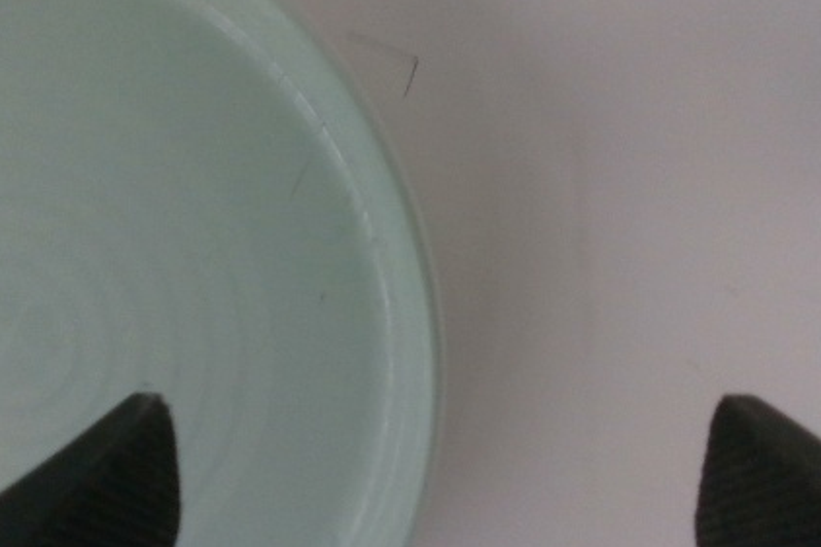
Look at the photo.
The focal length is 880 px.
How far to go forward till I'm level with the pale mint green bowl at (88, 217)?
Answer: ~71 millimeters.
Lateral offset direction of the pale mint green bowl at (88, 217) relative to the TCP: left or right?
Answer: Left.
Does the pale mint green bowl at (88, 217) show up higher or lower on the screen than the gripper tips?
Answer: Higher.
